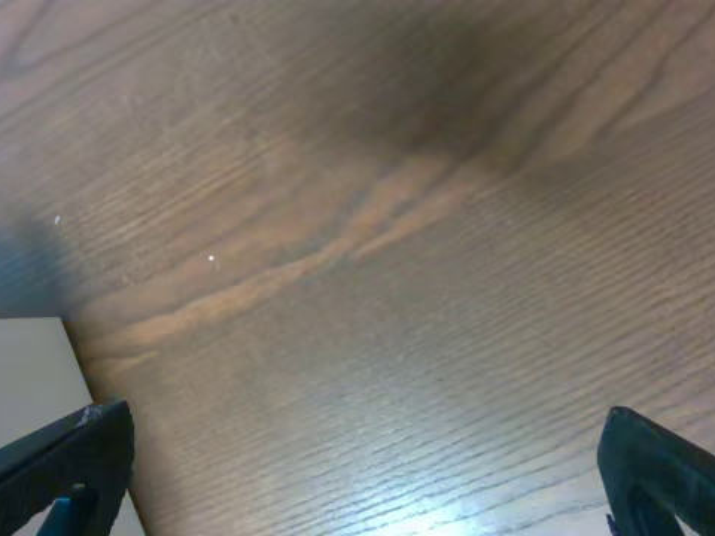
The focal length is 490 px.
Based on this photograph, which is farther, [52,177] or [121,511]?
[52,177]

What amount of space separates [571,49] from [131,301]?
0.301 meters

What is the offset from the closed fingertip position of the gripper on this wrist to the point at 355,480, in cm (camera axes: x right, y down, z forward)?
(-0.2, 8.4, 17.5)

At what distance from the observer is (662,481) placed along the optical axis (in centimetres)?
7.5

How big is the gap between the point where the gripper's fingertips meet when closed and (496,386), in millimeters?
178

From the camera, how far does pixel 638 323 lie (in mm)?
240

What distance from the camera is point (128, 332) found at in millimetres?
312

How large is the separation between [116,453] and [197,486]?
23.1cm

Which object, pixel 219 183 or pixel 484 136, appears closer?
pixel 484 136

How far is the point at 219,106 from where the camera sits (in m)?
0.306

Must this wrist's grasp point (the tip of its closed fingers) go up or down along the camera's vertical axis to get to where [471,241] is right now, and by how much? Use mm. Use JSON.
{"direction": "up", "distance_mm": 49}

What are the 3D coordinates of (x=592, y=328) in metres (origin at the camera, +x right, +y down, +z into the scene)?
(0.120, 0.031, 0.245)

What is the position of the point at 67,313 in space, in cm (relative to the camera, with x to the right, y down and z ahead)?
(-19.5, 3.1, 32.5)

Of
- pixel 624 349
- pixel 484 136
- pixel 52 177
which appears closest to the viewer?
pixel 624 349

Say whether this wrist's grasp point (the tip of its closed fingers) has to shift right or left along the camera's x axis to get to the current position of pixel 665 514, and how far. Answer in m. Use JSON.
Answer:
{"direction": "right", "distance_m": 0.052}

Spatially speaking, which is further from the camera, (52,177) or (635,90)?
(52,177)

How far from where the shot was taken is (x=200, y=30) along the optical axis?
1.030 feet

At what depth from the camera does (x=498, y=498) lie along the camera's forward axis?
0.822 ft

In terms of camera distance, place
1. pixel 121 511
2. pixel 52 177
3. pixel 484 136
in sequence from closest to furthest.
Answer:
pixel 484 136, pixel 121 511, pixel 52 177

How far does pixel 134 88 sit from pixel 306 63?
12.2 cm

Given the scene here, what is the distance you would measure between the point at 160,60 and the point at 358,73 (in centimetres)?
13.8

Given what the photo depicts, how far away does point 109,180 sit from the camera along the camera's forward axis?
323 mm

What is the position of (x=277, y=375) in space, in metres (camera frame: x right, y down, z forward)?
(-0.047, 0.063, 0.285)

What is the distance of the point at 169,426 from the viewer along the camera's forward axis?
0.986 ft

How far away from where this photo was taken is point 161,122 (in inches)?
12.46

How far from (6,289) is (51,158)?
0.320 feet

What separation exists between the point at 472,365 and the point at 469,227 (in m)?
0.075
